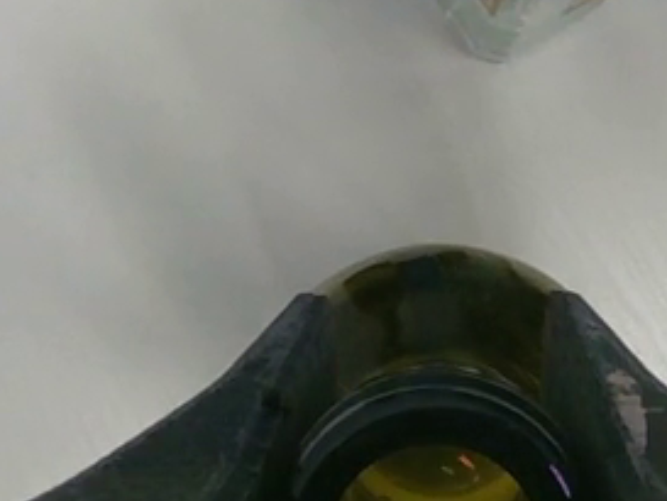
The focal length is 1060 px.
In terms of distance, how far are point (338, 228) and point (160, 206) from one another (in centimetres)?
6.5

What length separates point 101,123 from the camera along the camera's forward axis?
15.59 inches

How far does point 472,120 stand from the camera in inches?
15.49

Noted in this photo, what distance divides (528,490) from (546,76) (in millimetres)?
308

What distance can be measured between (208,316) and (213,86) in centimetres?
8.4

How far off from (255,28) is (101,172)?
0.08 m

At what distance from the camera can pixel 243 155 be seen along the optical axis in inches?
15.53

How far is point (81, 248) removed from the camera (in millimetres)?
394

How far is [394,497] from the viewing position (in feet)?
0.40

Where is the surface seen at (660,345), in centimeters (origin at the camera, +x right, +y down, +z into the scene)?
(12.3, 3.6, 38.8)

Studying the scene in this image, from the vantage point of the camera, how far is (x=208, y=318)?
39.1 centimetres

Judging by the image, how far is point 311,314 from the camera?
0.13m

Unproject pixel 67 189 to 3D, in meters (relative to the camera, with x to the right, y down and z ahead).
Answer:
(-0.095, -0.023, 0.395)

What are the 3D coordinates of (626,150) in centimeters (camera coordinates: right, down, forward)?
(11.2, -3.8, 39.2)

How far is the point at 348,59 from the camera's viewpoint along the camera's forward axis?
1.298 feet

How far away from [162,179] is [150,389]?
0.08m

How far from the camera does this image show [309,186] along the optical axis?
0.39 metres
